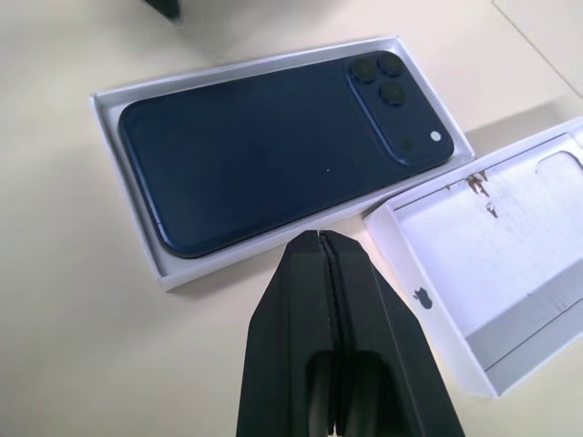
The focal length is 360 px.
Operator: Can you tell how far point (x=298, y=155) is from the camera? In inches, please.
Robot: The camera is 7.0 in from point (x=298, y=155).
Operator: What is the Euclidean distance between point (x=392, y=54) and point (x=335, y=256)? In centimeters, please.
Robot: Somewhere around 17.7 cm.
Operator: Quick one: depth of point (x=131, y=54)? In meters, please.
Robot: 0.194 m from the camera.
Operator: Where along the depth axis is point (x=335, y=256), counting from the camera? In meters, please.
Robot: Around 0.079 m.
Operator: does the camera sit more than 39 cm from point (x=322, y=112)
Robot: No
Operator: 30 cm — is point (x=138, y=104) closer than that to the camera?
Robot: Yes
